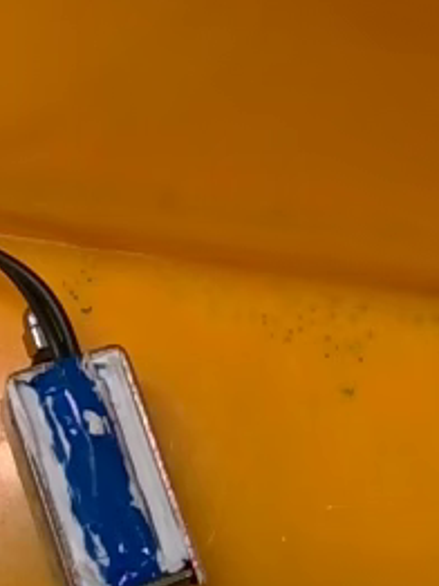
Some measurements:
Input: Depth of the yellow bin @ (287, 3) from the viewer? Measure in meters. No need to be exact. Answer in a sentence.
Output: From the lens, the yellow bin @ (287, 3) is about 0.08 meters away.
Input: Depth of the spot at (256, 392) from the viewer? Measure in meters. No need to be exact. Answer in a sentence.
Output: From the lens, the spot at (256, 392) is about 0.12 meters away.
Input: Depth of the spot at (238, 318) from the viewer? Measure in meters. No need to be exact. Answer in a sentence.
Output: From the lens, the spot at (238, 318) is about 0.13 meters away.
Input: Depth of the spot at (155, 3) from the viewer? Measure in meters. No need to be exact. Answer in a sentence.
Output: From the lens, the spot at (155, 3) is about 0.08 meters away.
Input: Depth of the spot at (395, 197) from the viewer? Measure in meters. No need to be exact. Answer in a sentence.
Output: From the lens, the spot at (395, 197) is about 0.11 meters away.
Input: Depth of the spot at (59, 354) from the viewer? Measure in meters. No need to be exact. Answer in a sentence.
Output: From the lens, the spot at (59, 354) is about 0.12 meters away.
